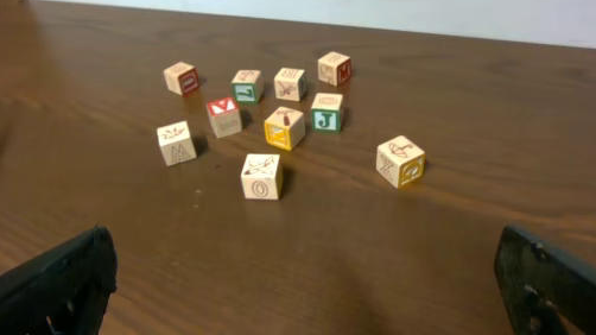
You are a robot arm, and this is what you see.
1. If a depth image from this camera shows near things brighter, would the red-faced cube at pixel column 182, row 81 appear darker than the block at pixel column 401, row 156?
yes
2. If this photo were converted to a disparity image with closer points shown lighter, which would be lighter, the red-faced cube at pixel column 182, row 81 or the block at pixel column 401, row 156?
the block
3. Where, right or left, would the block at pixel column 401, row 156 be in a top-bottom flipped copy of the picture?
right
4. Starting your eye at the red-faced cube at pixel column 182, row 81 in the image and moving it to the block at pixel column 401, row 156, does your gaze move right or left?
right
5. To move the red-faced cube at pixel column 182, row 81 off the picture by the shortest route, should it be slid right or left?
left
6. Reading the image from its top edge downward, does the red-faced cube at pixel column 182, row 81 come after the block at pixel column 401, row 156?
no
